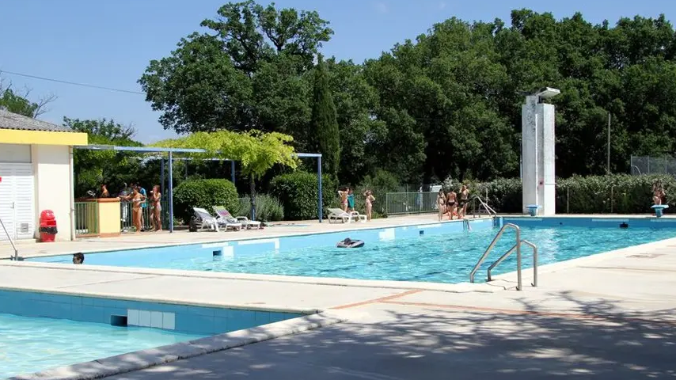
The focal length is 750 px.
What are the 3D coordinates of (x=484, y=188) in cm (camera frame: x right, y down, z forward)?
(697, -9, 3569)

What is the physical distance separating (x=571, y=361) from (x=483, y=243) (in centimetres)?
1729

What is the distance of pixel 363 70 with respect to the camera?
44.9 meters

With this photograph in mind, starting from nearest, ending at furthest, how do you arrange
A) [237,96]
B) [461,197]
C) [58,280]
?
[58,280], [461,197], [237,96]

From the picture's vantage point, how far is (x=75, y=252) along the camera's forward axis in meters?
15.6

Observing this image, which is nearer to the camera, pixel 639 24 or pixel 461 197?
pixel 461 197

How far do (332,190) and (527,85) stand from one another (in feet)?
55.9

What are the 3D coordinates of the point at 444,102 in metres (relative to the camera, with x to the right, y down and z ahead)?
(5.71, -4.69, 40.33)

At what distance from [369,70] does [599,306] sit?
122 ft

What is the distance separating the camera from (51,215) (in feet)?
63.9

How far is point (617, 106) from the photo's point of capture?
44.3 meters

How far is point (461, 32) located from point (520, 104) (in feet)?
26.2

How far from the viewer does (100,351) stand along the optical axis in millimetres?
8600

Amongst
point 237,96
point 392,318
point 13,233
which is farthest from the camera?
point 237,96

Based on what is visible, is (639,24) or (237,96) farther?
(639,24)

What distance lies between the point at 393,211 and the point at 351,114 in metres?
6.92

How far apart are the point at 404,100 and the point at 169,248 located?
26508 millimetres

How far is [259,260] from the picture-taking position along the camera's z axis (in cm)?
1758

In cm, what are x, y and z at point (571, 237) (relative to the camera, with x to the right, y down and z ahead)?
(776, 156, 2492)

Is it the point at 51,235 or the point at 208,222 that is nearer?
the point at 51,235

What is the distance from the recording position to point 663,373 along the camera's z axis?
521 cm

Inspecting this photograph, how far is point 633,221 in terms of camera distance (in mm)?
28035

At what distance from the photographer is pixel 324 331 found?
6869mm
